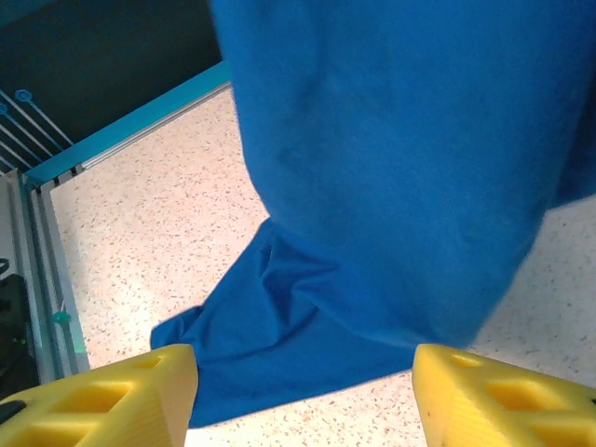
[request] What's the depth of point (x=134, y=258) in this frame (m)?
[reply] 0.424
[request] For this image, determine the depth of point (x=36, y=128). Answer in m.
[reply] 0.544
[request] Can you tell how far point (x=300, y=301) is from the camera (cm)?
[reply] 34.1
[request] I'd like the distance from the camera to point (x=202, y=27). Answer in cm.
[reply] 57.3
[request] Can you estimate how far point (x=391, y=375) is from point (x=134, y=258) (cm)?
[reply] 30.8
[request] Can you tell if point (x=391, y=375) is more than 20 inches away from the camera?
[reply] no
